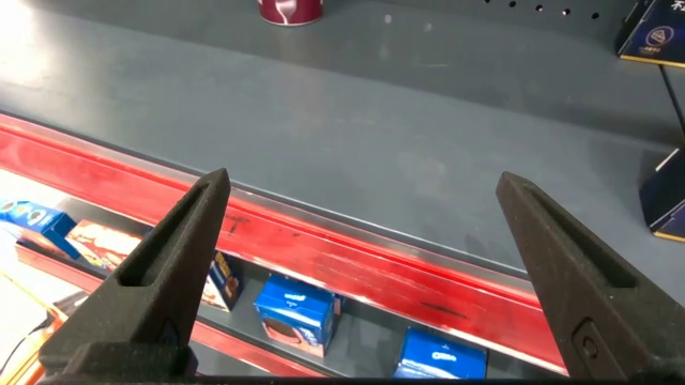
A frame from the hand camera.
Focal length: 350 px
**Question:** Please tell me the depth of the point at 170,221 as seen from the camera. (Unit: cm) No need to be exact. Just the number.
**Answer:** 9

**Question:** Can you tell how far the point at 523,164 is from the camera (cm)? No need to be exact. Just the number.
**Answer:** 23

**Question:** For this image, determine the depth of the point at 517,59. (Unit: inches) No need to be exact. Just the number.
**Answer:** 12

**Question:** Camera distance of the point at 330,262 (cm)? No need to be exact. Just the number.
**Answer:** 21

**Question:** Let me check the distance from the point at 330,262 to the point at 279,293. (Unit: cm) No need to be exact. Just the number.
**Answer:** 27

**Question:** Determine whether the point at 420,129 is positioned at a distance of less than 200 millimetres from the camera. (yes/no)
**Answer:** No

